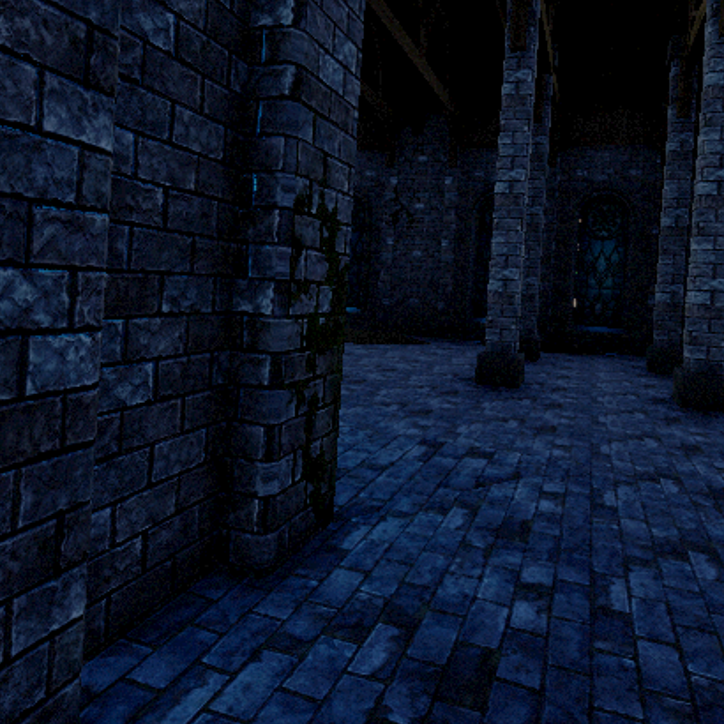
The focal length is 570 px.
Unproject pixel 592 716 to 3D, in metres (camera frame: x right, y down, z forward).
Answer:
(0.86, 1.29, 2.23)

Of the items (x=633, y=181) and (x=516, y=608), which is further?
(x=633, y=181)

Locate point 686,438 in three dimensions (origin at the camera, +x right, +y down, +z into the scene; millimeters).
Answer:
(3724, 849, 6385)

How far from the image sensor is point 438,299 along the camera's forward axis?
17.3m

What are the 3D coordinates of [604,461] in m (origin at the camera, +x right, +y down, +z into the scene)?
(2.32, 0.92, 5.38)

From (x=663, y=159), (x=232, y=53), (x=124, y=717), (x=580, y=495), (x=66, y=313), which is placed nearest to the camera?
(x=66, y=313)

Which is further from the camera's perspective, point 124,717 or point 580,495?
point 580,495

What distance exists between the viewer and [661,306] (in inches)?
460

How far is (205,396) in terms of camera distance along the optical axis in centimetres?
291

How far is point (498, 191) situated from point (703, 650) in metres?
7.57

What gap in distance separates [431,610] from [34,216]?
2.39 meters

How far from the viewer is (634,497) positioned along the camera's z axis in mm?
4484

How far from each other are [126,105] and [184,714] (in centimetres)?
225

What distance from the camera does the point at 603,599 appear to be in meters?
3.01

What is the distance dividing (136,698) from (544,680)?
155 centimetres

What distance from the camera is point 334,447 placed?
147 inches

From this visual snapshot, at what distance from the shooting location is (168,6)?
7.52 ft

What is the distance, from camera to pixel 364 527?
3.78 metres

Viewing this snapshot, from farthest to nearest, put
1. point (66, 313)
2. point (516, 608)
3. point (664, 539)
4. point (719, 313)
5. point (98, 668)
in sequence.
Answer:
point (719, 313), point (664, 539), point (516, 608), point (98, 668), point (66, 313)

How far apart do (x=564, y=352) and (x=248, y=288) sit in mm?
13485

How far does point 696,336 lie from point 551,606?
22.0 ft

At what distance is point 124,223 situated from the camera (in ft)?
7.46

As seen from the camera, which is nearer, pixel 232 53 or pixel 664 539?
pixel 232 53
